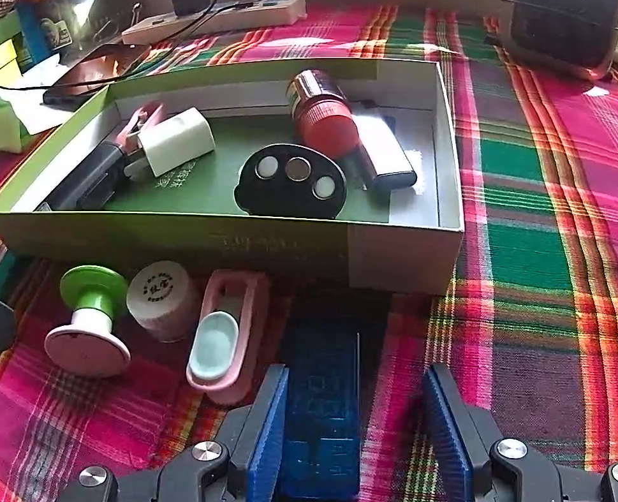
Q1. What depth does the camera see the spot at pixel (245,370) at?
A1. 0.120 m

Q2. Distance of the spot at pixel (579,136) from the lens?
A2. 0.215 m

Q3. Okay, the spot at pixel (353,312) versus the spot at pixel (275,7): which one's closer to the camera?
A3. The spot at pixel (353,312)

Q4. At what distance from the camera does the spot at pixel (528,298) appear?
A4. 0.137 m

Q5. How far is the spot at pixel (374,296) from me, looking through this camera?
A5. 0.146 m

